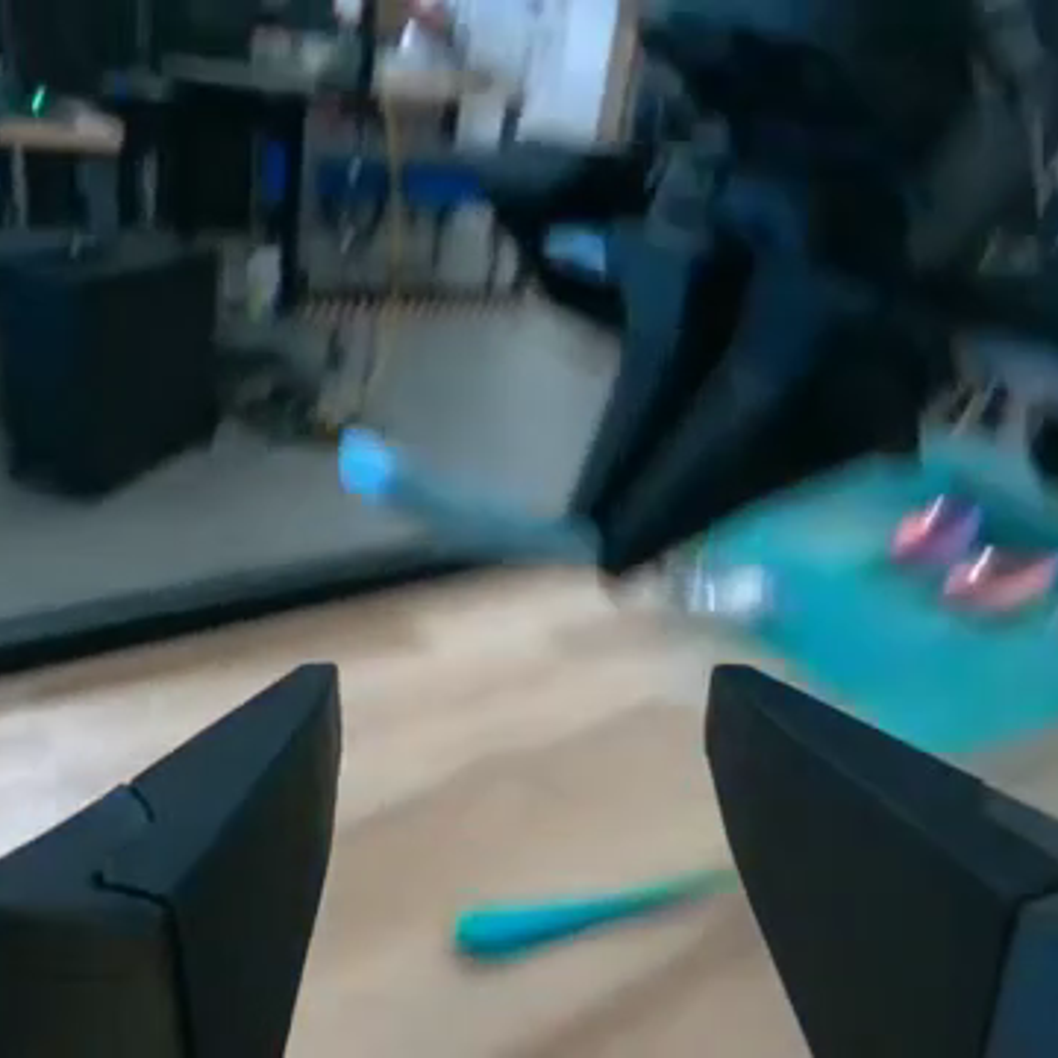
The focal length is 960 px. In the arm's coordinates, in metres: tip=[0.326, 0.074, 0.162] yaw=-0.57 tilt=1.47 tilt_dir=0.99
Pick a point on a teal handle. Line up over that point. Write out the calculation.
Teal handle: pixel (501, 930)
Where the gripper would land: below the picture
Offset right in the picture ≈ 0.033 m
Offset up in the picture ≈ 0.122 m
Picture right, in the arm's axes = (cos(yaw), sin(yaw)) = (cos(-0.57), sin(-0.57)) = (0.842, -0.540)
Picture up, in the arm's axes = (-sin(yaw), cos(yaw)) = (0.540, 0.842)
Move = offset right · picture right + offset up · picture up = 0.033 · (0.842, -0.540) + 0.122 · (0.540, 0.842) = (0.094, 0.085) m
Goal = tip + move = (0.326, 0.074) + (0.094, 0.085) = (0.420, 0.159) m
Distance to move = √(0.094² + 0.085²) = 0.127 m
Already lined up (within 0.02 m)? 0.127 ≥ 0.02, so no
